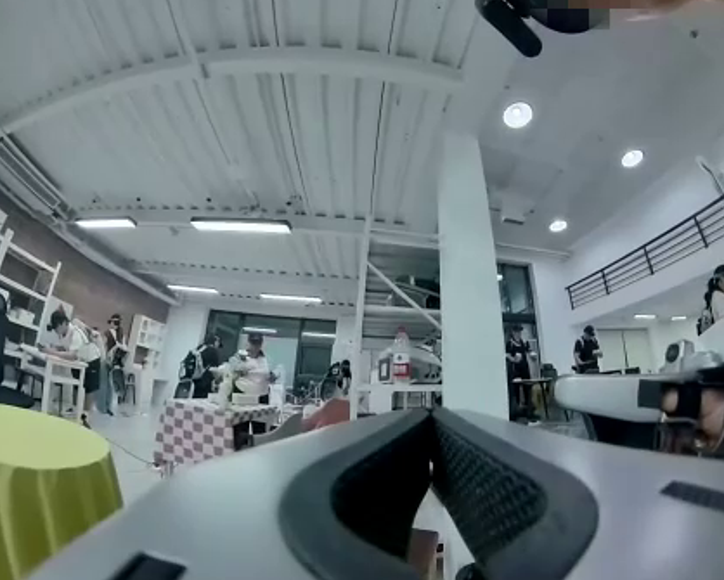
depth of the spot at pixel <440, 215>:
1.6 metres
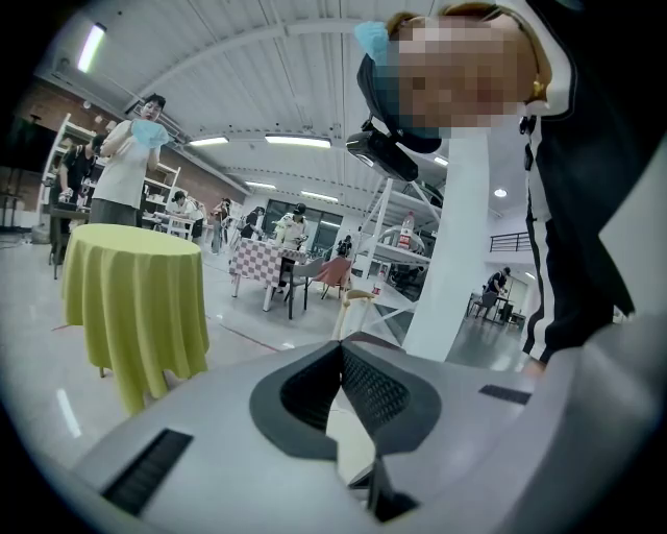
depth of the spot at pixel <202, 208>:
2.9 metres
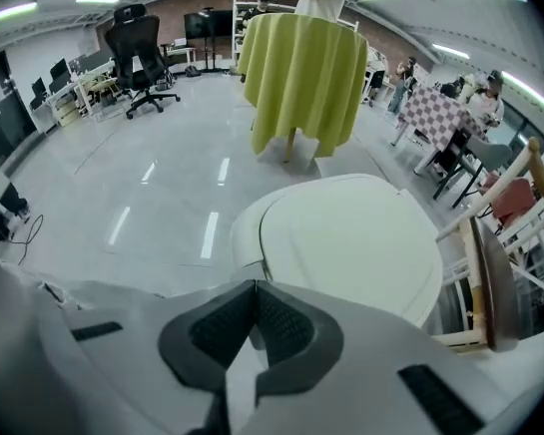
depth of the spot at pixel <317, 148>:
0.8 metres
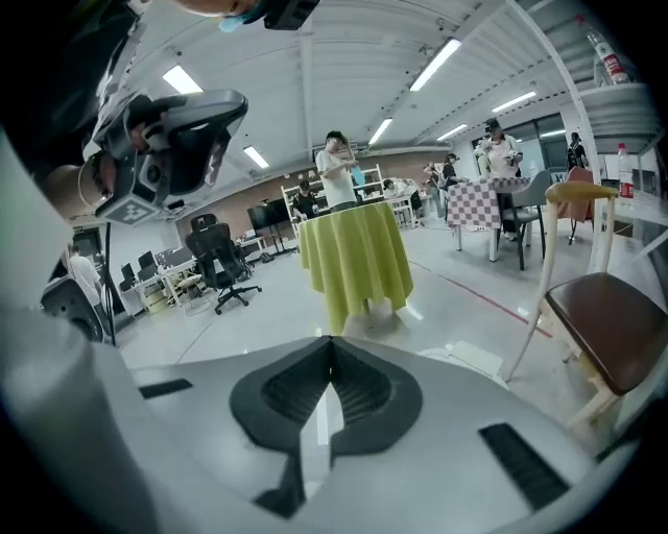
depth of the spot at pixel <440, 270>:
1.3 metres
